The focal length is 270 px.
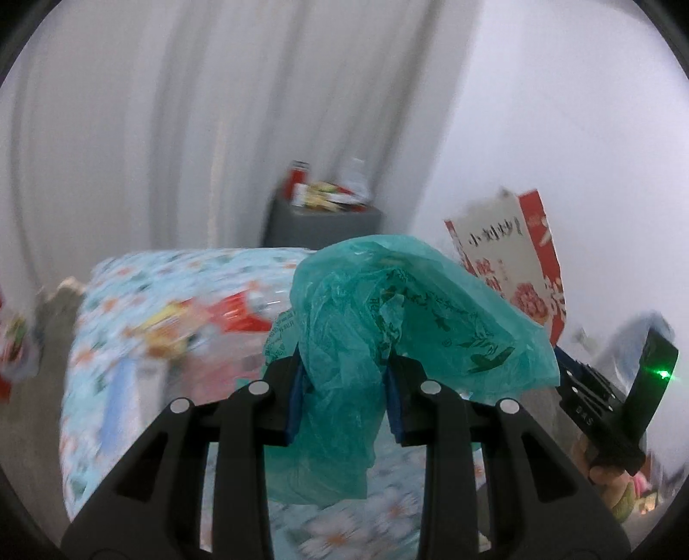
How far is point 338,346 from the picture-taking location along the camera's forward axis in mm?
98

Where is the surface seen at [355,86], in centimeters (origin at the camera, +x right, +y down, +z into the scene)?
(4.3, -99.7, 114.0)

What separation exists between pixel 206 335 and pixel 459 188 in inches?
63.06

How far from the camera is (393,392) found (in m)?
0.083

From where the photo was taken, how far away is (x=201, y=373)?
265mm

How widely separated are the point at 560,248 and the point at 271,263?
161.6cm

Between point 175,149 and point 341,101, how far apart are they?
845 millimetres

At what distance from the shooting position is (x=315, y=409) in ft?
0.296

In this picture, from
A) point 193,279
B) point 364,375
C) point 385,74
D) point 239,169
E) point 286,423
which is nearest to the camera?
point 286,423

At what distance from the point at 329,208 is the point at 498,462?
4.019 ft

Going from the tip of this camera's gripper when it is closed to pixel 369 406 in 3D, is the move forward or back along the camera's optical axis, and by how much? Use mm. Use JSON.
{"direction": "back", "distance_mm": 37}

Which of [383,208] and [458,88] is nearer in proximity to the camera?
[458,88]

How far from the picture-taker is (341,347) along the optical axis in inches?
3.85

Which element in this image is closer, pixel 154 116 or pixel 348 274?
pixel 348 274

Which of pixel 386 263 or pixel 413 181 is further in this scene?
pixel 413 181

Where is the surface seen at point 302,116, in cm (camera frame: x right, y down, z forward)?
(-21.9, -77.3, 110.8)

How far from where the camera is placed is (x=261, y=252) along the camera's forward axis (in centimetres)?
57.5

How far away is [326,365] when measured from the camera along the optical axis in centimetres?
9.4

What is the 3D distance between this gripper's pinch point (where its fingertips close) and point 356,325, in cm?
3.1

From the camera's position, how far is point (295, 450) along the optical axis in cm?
8.9

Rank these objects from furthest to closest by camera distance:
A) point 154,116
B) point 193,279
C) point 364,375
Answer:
point 154,116, point 193,279, point 364,375

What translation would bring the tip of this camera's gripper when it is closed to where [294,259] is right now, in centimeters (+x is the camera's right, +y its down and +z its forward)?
(-11.7, -7.2, 45.3)

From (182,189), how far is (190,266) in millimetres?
673

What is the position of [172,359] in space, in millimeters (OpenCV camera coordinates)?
(-228, 110, 278)

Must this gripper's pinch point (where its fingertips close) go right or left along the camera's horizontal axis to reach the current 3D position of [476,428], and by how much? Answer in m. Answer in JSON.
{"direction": "right", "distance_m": 0.039}

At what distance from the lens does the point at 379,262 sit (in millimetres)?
119

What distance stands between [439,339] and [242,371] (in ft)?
0.759
